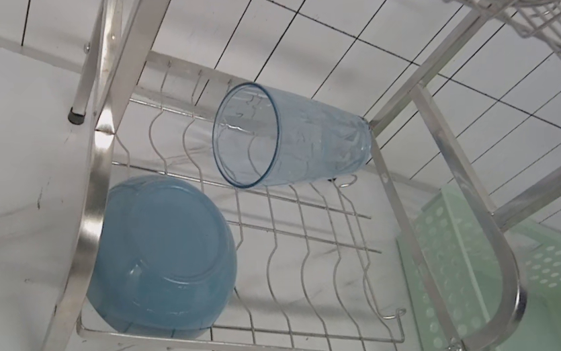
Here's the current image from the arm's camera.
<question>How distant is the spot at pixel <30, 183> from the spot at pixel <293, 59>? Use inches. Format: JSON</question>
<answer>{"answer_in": 12.8}</answer>
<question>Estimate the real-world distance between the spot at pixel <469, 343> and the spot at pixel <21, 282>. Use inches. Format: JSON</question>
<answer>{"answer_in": 13.7}</answer>
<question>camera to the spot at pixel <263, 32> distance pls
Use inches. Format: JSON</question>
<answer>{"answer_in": 20.1}</answer>
